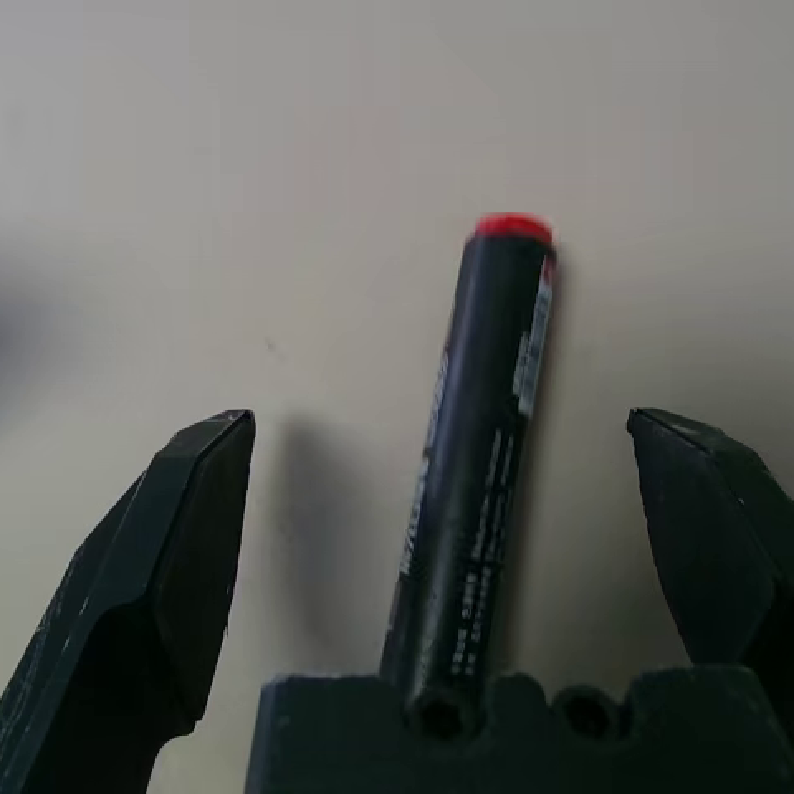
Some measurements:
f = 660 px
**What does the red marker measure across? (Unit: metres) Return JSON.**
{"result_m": 0.017}

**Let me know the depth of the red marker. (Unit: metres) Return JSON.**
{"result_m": 0.113}

